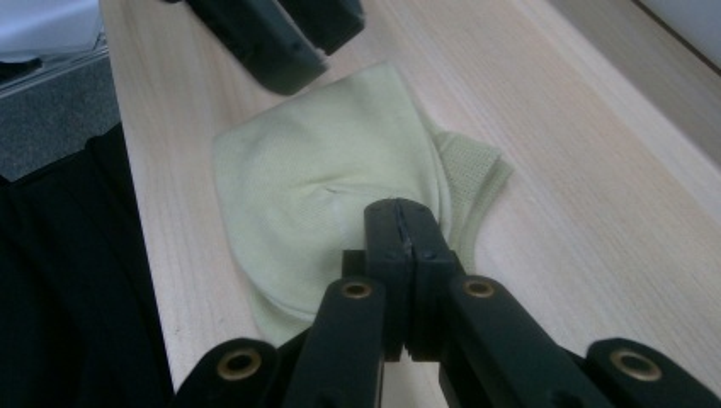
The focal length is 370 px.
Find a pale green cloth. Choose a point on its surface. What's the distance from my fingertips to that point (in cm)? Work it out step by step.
Where the fingertips would meet: at (389, 225), depth ≈ 11.2 cm
Pale green cloth: at (340, 150), depth ≈ 14.3 cm
Forward = object depth - fingertip depth = 14.3 - 11.2 = 3.1 cm
Right of the fingertips ≈ -1.6 cm
Down from the fingertips ≈ -2.7 cm
Straight-line distance = sqrt(forward^2 + right^2 + down^2) = sqrt(3.1^2 + (-1.6)^2 + (-2.7)^2) = 4.4 cm
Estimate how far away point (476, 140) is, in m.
0.150
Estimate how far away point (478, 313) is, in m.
0.060
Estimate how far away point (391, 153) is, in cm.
13.4
